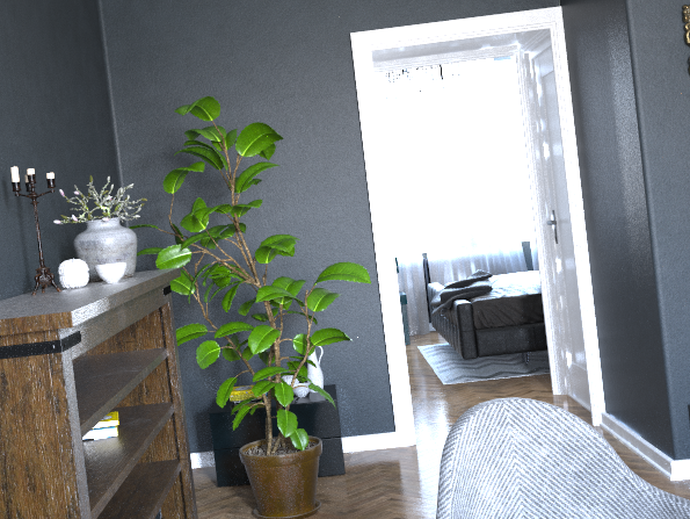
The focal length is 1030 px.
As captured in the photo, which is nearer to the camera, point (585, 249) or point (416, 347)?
point (585, 249)

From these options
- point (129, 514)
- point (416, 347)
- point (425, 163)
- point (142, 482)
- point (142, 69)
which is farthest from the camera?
point (425, 163)

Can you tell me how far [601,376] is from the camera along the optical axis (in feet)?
18.7

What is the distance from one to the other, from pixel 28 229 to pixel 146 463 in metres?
1.15

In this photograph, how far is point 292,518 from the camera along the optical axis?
178 inches

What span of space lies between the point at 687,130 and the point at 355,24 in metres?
1.92

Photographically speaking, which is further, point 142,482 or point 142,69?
point 142,69

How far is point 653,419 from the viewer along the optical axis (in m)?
4.87

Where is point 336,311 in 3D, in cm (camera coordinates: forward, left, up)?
(570, 5, -29)

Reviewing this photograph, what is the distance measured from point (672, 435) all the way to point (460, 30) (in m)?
2.37

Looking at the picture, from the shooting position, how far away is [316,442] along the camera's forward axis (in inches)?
186

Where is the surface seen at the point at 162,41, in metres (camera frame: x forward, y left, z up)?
(5.60, 1.00, 1.20)

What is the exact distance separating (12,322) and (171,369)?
184 centimetres

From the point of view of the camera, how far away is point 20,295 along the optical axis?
11.4 feet

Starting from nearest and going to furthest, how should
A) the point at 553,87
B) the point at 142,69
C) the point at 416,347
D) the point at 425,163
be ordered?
the point at 142,69
the point at 553,87
the point at 416,347
the point at 425,163

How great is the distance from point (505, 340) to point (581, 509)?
489 centimetres

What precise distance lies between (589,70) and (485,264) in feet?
16.9

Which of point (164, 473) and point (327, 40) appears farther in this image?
point (327, 40)

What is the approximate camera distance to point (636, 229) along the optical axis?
4.78 meters

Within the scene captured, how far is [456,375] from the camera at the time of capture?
775 centimetres

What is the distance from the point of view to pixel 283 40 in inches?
221

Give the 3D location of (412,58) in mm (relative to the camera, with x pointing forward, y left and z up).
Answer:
(6548, -423, 1271)

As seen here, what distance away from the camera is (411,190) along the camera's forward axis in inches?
402
